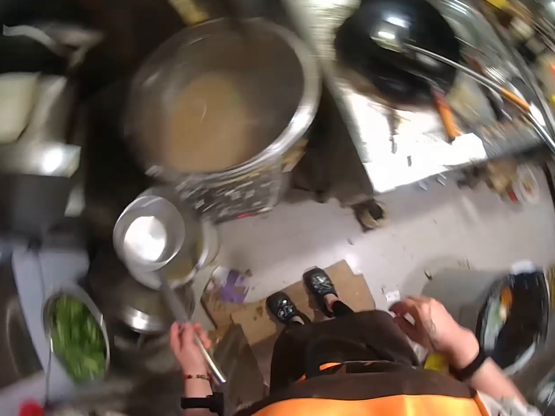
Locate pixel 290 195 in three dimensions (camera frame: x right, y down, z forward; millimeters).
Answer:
(66, -62, 1392)

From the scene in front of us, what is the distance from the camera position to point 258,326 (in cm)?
129.9

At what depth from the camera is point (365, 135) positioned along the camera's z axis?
675mm

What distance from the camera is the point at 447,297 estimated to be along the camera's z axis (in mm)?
1279

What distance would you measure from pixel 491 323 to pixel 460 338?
3.302ft

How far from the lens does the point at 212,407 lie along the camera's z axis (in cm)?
40.2

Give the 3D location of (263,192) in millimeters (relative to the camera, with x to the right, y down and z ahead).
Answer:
(-33, -35, 633)

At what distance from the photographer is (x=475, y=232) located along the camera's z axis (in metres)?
1.350

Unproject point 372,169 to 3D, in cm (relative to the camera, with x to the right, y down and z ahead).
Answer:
(22.7, -9.5, 63.0)

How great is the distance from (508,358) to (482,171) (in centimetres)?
102.4

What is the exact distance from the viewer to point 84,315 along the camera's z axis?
82.1cm

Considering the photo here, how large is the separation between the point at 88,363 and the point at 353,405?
1057mm

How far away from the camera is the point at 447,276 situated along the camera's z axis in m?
1.318

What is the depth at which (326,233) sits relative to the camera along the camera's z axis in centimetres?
139.3

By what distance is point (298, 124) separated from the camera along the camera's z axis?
2.083ft
